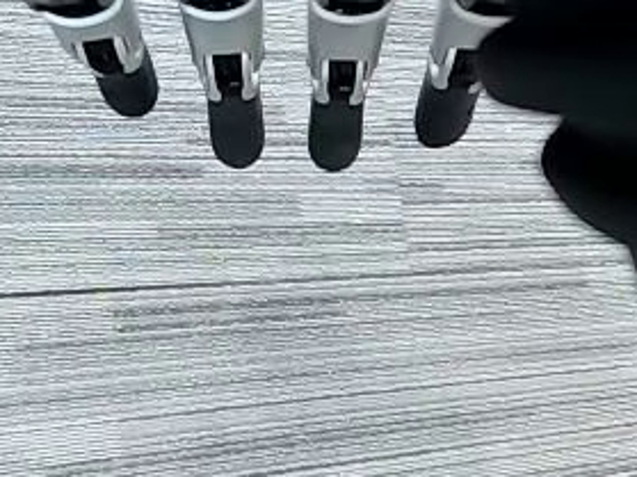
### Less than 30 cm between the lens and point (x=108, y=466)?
Nope.

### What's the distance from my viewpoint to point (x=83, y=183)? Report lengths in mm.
Roughly 558 mm.

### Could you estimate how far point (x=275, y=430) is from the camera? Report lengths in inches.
Roughly 22.2 in.

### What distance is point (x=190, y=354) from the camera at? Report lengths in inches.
Roughly 21.9 in.

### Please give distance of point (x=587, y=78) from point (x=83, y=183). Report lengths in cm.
Roughly 53.8 cm.

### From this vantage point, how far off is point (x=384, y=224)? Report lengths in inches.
Roughly 24.7 in.

